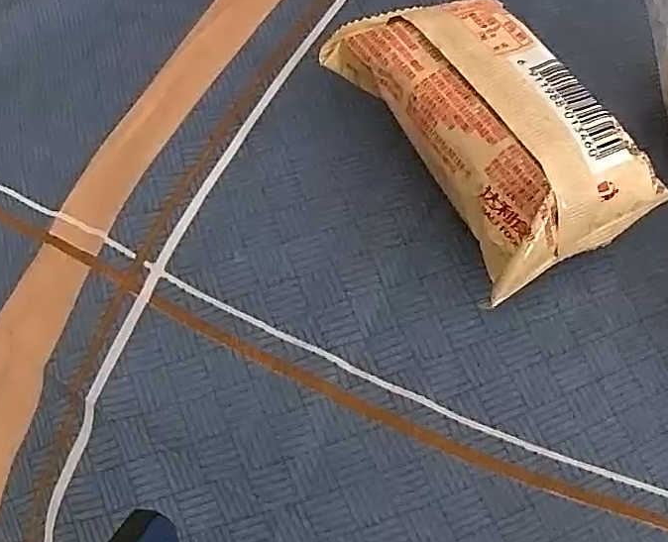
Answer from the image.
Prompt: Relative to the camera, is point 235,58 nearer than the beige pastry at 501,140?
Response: No.

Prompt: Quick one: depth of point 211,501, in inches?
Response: 5.6 in.

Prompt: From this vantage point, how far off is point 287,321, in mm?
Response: 161 mm.

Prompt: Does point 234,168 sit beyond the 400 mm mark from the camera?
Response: No.

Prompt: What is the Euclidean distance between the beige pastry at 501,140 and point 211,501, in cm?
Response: 11.4 cm.

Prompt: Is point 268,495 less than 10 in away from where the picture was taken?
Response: Yes.

